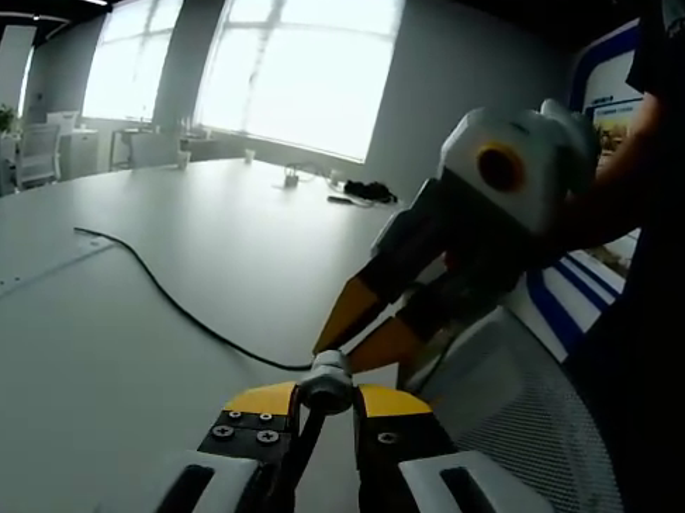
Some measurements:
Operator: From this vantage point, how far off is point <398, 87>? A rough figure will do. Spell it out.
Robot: Two hundred nineteen centimetres
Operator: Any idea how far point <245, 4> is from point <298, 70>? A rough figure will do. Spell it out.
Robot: One hundred twenty-two centimetres
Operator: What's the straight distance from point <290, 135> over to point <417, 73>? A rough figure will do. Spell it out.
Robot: One hundred thirty-two centimetres
